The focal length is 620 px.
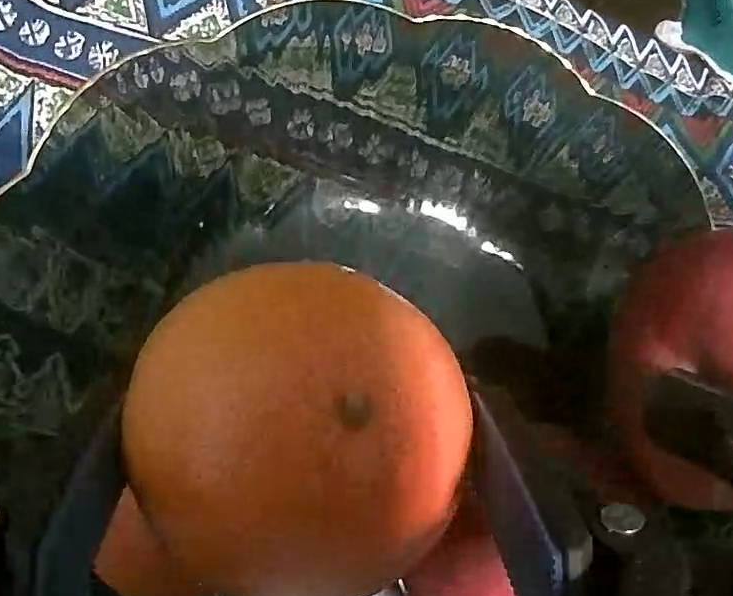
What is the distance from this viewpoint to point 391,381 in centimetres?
9.5

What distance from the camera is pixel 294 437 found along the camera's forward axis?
8.7 cm

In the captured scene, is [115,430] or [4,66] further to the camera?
[4,66]

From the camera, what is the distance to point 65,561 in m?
0.07

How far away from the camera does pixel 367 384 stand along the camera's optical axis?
9.3cm

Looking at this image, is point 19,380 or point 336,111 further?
point 336,111

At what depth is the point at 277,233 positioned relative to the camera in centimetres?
19.8

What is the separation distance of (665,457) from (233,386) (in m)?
0.10

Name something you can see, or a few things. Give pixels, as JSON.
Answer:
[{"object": "dark glass plate", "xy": [500, 62]}]

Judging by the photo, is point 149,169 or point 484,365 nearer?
point 149,169

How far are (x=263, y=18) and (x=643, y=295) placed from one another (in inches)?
4.95

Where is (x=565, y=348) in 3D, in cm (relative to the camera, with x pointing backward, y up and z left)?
(-21.1, -1.9, -7.1)

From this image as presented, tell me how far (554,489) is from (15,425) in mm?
147

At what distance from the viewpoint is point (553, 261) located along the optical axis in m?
0.22

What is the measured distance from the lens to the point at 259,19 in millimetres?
158

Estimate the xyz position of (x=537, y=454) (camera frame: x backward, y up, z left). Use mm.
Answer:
(-96, -26, -28)

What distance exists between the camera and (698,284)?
124 millimetres

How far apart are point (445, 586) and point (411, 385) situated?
66 millimetres
